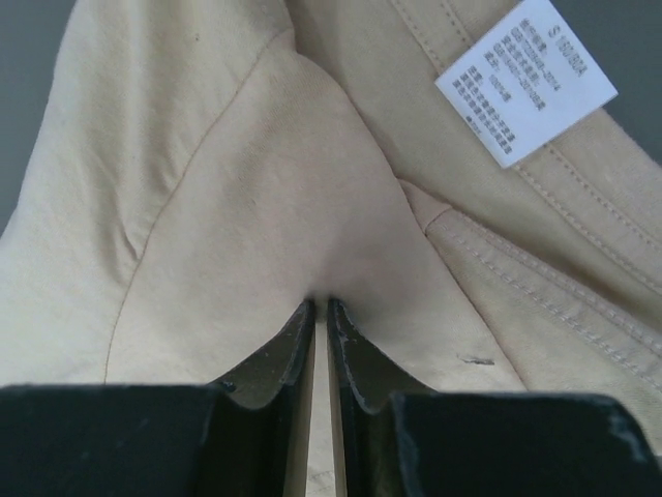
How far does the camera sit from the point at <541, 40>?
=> about 10.0 centimetres
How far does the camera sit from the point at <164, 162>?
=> about 14.5 centimetres
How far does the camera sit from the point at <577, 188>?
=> about 11.3 centimetres
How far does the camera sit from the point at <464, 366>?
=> about 14.1 centimetres
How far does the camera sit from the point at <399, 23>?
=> about 11.1 centimetres
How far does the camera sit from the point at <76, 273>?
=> about 17.4 centimetres
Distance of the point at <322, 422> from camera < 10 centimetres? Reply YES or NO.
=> NO
